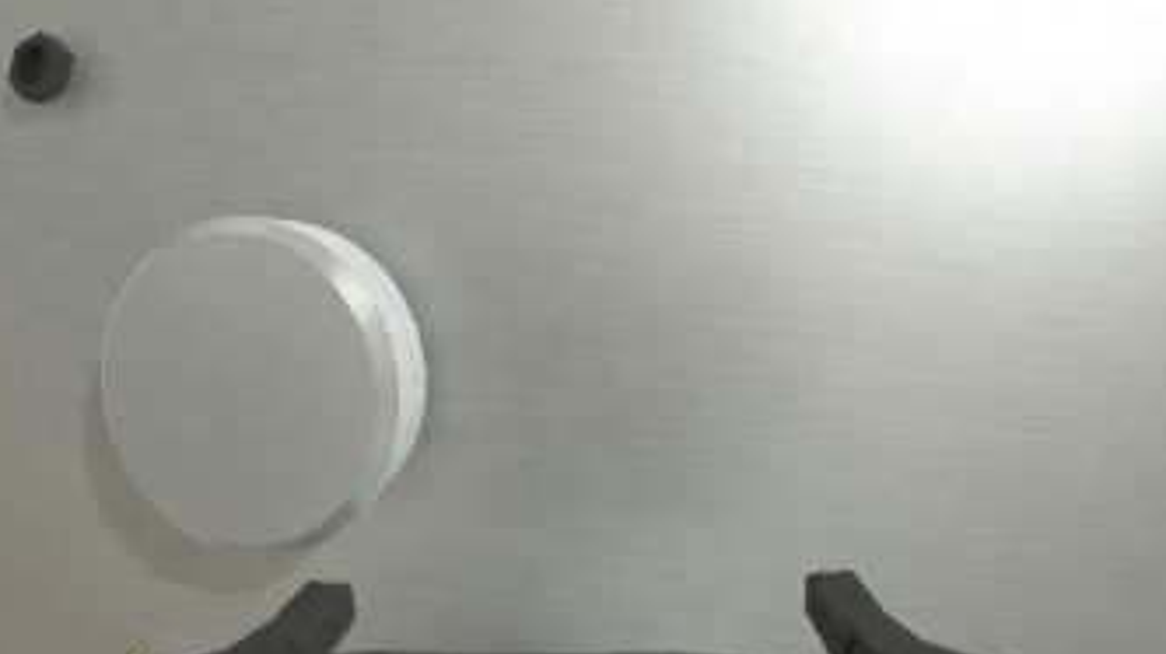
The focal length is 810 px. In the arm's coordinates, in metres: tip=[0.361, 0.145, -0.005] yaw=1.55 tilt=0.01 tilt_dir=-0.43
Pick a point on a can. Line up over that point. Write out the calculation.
Can: at (260, 382)
Where the gripper would land: (590, 496)
Gap right in the picture ≈ -0.076 m
Gap up in the picture ≈ 0.037 m
Picture right, in the arm's axes = (cos(yaw), sin(yaw)) = (cos(1.55), sin(1.55)) = (0.021, 1.000)
Picture up, in the arm's axes = (-sin(yaw), cos(yaw)) = (-1.000, 0.021)
Move = gap right × picture right + gap up × picture up = -0.076 × (0.021, 1.000) + 0.037 × (-1.000, 0.021) = (-0.039, -0.075) m
New position = tip + move = (0.361, 0.145) + (-0.039, -0.075) = (0.322, 0.070) m
Distance to move = √((-0.039)² + (-0.075)²) = 0.085 m
Lined up before the move (within 0.02 m)? 0.085 ≥ 0.02, so no
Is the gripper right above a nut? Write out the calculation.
Nut: at (33, 61)
Where the gripper would land: (590, 496)
Gap right in the picture ≈ -0.176 m
Gap up in the picture ≈ 0.137 m
Picture right, in the arm's axes = (cos(yaw), sin(yaw)) = (cos(1.55), sin(1.55)) = (0.021, 1.000)
Picture up, in the arm's axes = (-sin(yaw), cos(yaw)) = (-1.000, 0.021)
Move = gap right × picture right + gap up × picture up = -0.176 × (0.021, 1.000) + 0.137 × (-1.000, 0.021) = (-0.141, -0.173) m
New position = tip + move = (0.361, 0.145) + (-0.141, -0.173) = (0.220, -0.028) m
Distance to move = √((-0.141)² + (-0.173)²) = 0.223 m
Lined up (within 0.02 m)? 0.223 ≥ 0.02, so no
